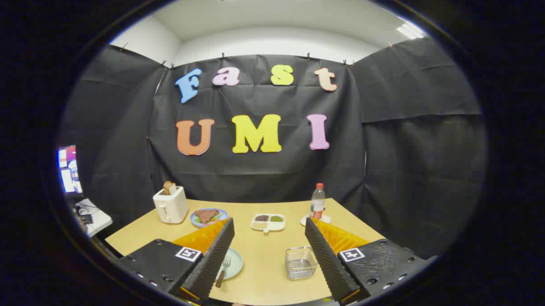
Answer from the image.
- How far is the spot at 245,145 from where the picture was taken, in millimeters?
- That's 1016 mm.
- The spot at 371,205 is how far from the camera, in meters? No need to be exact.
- I'd say 0.87 m.
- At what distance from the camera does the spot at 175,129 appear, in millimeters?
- Approximately 934 mm.
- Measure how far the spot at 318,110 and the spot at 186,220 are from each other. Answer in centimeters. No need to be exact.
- Roughly 119 cm in a straight line.
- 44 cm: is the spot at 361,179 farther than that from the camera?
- Yes.
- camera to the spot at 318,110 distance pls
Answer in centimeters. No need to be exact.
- It's 101 cm away.
